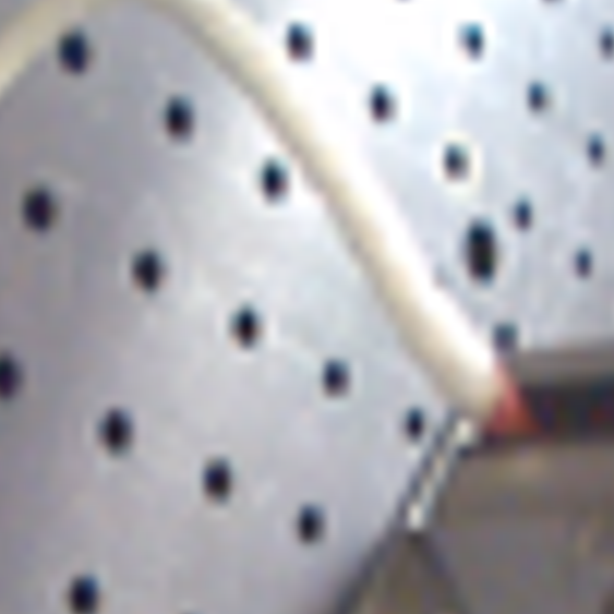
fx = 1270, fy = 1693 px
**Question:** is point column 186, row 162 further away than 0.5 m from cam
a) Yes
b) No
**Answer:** b

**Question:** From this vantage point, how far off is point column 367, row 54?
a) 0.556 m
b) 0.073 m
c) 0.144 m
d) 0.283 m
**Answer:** d

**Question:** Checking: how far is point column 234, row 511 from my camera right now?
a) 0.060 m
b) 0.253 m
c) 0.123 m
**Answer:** b

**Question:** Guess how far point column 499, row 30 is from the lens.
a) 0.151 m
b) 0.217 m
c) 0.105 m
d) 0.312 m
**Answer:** d

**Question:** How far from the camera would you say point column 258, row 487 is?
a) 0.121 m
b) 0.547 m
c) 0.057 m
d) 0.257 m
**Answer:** d

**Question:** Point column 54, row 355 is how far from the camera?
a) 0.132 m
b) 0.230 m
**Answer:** b

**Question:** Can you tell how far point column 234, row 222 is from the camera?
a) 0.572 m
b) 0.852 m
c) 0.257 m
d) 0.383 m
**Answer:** c

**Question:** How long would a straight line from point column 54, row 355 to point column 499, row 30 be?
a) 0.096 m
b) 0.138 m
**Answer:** b

